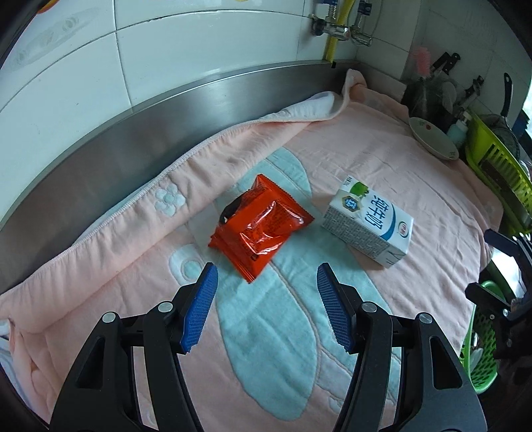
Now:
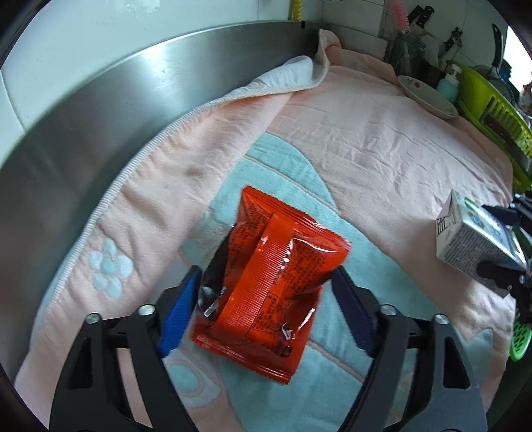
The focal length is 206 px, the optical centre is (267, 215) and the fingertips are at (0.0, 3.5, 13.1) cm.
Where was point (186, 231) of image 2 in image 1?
[221, 191]
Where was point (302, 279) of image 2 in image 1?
[275, 223]
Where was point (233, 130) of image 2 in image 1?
[261, 141]
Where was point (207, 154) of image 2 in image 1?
[242, 152]
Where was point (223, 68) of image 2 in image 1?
[262, 98]
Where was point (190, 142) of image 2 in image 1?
[233, 143]
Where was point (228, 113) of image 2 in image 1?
[260, 130]
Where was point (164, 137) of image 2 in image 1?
[218, 136]
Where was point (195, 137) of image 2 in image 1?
[237, 141]
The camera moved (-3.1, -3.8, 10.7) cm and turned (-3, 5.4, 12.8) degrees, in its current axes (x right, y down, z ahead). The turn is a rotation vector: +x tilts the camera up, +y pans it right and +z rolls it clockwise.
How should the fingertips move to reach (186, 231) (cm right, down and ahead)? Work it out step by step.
In image 1: (221, 191)
Lens distortion: small
Corrected for the turn = (221, 191) rotated by (3, -5.4, -12.8) degrees = (194, 193)
Shift in y = 193 - 231 = -38 px
Pixels from centre = 193 - 215 = -22 px
Depth = (focal length * move down - pixels from centre * move ahead) / shift = (206 * (-3.8) - (-22) * 10.7) / (-38) = (-782.8 - (-235.4)) / (-38) = -547.4 / (-38) = 14.4 cm
Right of the camera ≈ -6.1 cm
Down from the camera ≈ 1.2 cm
From the fingertips = (right, down, depth) - fingertips = (-6.1, 1.2, 14.4) - (0.0, 3.5, 13.1) = (-6.1, -2.3, 1.3) cm
Between the fingers? no
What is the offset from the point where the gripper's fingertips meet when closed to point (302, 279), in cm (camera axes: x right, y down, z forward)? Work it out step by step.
In image 1: (275, 223)
Lens distortion: small
Corrected for the turn = (275, 223) rotated by (3, -5.4, -12.8) degrees = (256, 212)
Shift in y = 212 - 279 = -67 px
Pixels from centre = 212 - 215 = -3 px
Depth = (focal length * move down - pixels from centre * move ahead) / shift = (206 * (-3.8) - (-3) * 10.7) / (-67) = (-782.8 - (-32.1)) / (-67) = -750.7 / (-67) = 11.2 cm
Right of the camera ≈ 2.0 cm
Down from the camera ≈ 3.6 cm
From the fingertips = (right, down, depth) - fingertips = (2.0, 3.6, 11.2) - (0.0, 3.5, 13.1) = (2.0, 0.1, -1.9) cm
Between the fingers? yes
